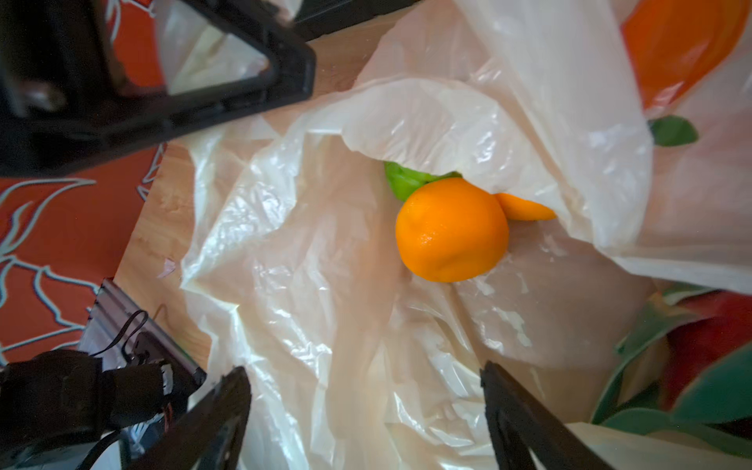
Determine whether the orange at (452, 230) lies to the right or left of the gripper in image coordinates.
right
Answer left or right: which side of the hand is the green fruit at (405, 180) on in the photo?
right
